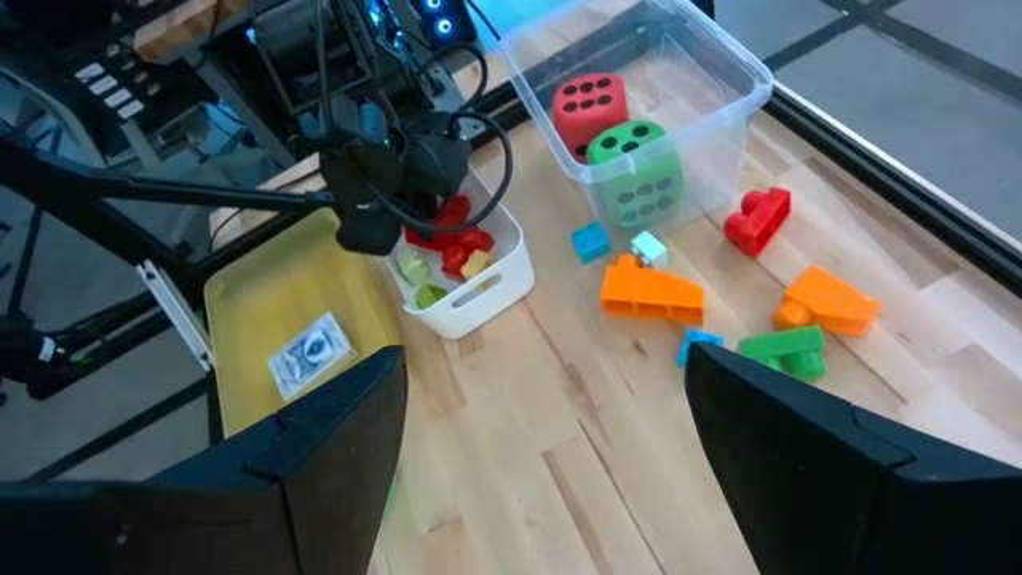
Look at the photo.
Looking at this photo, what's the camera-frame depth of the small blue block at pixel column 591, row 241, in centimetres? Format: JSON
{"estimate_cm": 54.9}
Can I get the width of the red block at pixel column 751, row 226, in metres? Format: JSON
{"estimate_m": 0.041}
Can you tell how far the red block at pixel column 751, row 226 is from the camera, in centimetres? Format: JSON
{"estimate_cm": 48.9}
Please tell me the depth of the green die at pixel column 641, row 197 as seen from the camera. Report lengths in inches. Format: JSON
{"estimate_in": 18.5}
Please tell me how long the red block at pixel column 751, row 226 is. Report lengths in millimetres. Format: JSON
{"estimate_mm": 67}
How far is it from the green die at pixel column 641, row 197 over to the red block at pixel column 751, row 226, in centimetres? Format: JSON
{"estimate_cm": 11.3}
